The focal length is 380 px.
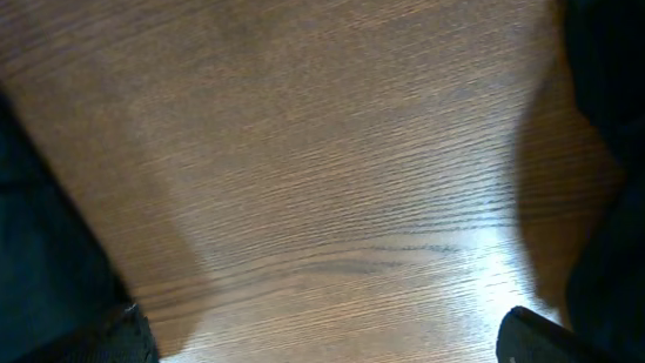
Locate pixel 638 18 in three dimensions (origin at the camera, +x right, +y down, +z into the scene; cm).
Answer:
(13.5, -7.0, 16.2)

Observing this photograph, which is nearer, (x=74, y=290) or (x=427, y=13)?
(x=427, y=13)

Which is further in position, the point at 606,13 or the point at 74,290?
the point at 74,290

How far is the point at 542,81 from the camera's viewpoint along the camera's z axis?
19.5 centimetres

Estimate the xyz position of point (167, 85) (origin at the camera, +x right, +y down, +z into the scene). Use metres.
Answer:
(-0.086, -0.054, 0.212)

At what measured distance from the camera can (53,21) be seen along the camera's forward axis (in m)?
0.21

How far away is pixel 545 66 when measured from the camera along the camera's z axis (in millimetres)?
192

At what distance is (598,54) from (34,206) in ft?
1.01

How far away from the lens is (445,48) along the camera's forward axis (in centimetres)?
19.4

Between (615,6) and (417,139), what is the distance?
0.337 feet

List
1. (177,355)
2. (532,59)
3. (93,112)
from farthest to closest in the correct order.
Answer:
(177,355) > (93,112) > (532,59)

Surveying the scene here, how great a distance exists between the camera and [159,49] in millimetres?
207

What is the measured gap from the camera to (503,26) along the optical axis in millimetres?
189

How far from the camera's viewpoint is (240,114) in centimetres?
21.3

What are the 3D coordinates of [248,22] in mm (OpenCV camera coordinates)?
(-39, -83, 199)

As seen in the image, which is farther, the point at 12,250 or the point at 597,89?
the point at 12,250

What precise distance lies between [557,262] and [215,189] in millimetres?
207

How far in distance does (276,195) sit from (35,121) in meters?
0.15

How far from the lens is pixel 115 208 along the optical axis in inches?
9.35

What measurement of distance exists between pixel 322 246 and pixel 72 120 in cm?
16.5

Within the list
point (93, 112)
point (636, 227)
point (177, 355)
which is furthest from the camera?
point (177, 355)

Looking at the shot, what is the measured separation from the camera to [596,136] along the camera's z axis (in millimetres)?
200

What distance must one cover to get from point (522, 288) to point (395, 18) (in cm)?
17.4
